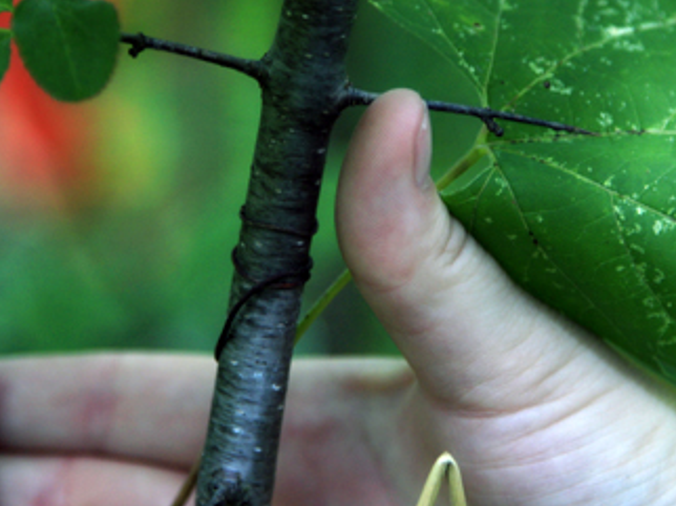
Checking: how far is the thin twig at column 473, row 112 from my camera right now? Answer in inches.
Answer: 9.2 inches.
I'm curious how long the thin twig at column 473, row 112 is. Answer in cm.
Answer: 4.9 centimeters.
